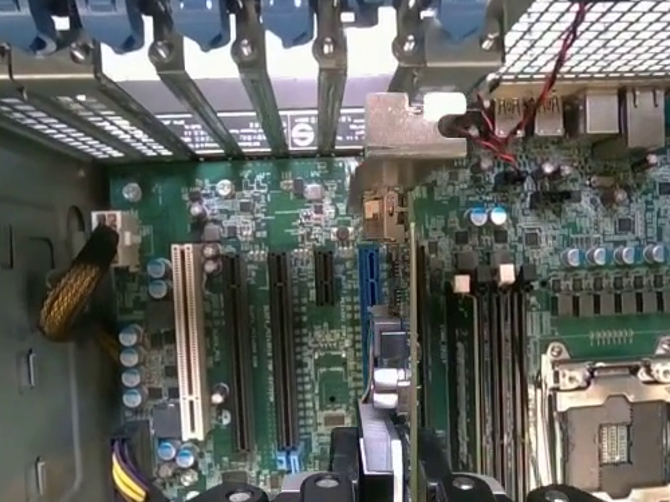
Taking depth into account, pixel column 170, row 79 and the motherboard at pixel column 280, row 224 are 10.8 cm apart.
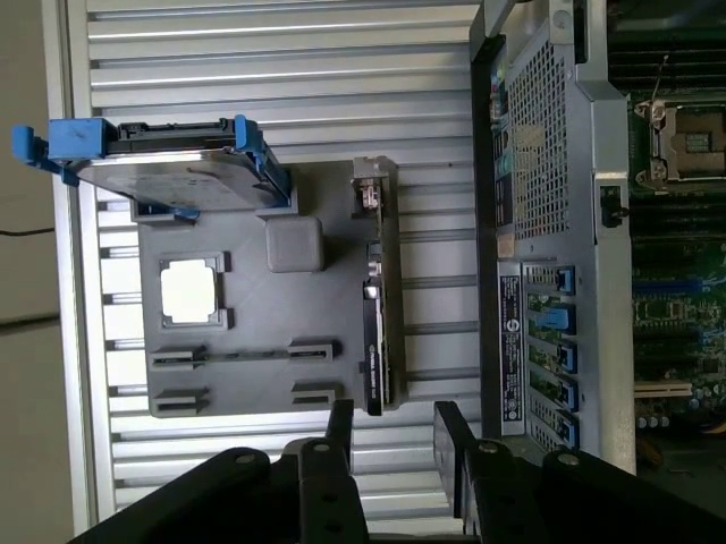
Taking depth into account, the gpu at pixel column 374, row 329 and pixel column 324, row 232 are 10.9 cm apart.
